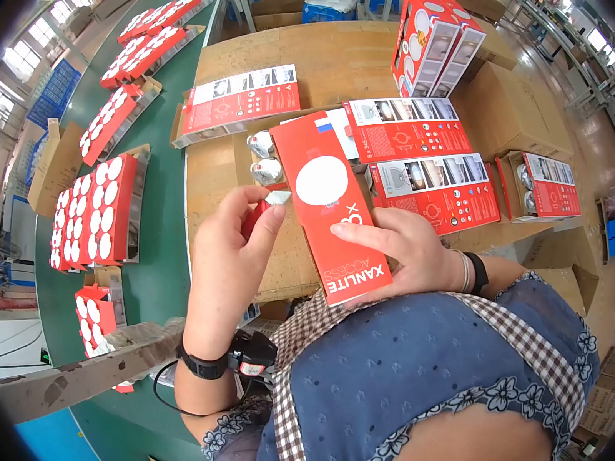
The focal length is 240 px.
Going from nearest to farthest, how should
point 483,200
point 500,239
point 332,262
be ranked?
point 332,262
point 483,200
point 500,239

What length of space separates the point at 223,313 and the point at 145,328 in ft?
0.989

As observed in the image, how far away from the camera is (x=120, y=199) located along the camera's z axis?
0.505 meters

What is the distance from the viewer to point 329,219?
208mm

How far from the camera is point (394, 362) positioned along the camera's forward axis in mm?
157

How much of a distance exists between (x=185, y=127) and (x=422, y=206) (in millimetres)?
613

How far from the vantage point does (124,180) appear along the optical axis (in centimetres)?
51.1

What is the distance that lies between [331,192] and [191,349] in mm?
198

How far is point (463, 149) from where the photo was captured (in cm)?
47.3

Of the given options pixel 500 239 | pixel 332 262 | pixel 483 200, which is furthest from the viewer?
pixel 500 239

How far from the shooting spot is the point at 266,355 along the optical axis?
203mm

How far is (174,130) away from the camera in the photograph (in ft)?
1.847

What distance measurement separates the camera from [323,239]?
20.7 cm

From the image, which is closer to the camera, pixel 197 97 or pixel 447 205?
pixel 447 205

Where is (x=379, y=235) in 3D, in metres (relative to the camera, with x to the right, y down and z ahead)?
(0.059, 0.004, 0.187)

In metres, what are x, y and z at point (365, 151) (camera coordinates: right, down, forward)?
(0.126, -0.174, 0.488)

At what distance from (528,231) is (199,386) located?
0.871 m

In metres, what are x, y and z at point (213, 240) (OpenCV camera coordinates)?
(-0.071, 0.008, 0.170)

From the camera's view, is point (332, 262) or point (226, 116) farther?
point (226, 116)

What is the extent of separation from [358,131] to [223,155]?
0.334 meters

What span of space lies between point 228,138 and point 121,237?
1.320 ft

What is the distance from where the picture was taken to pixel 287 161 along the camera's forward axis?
21.8 centimetres
